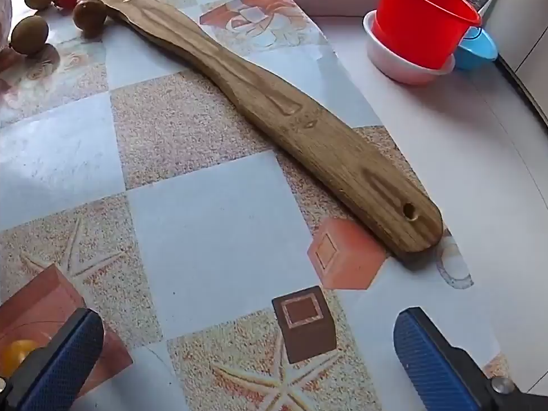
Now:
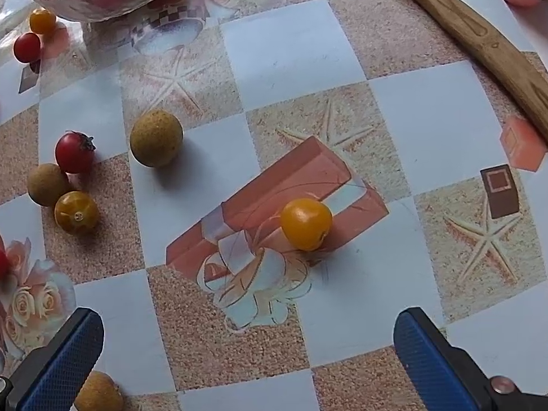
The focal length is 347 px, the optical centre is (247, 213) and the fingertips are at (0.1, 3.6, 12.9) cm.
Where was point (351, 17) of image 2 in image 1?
[130, 112]
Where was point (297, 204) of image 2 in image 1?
[22, 347]
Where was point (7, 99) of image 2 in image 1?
out of view
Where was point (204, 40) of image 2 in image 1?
out of view
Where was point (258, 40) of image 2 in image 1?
[27, 147]
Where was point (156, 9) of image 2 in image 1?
out of view
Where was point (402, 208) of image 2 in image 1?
[151, 356]
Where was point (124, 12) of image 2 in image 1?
out of view
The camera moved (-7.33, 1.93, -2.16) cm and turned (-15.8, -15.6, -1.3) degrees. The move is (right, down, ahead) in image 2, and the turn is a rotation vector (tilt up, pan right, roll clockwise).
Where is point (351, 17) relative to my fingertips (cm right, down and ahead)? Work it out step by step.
Match in image 1: (130, 112)
Lens distortion: too large to triangulate
Depth by eye ~ 17.0 cm
Right of the camera ~ 6.0 cm
Down from the camera ~ -11.2 cm
Offset = (right, down, depth) - fingertips = (6.0, -11.2, 17.0) - (0.1, 3.6, 12.9) = (5.9, -14.8, 4.1) cm
Between the fingers? no
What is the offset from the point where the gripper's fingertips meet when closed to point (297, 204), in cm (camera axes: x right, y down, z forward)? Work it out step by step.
Match in image 1: (22, 347)
Lens distortion: too large to triangulate
Depth by eye ~ 14.2 cm
Right of the camera = (x - centre x) * depth / focal length = (297 - 247) * 14.2 / 347 = 2.0 cm
Down from the camera = (y - centre y) * depth / focal length = (204 - 213) * 14.2 / 347 = -0.4 cm
Offset = (right, down, depth) - fingertips = (2.0, -0.4, 14.2) - (0.1, 3.6, 12.9) = (1.9, -4.0, 1.3) cm
Between the fingers? no
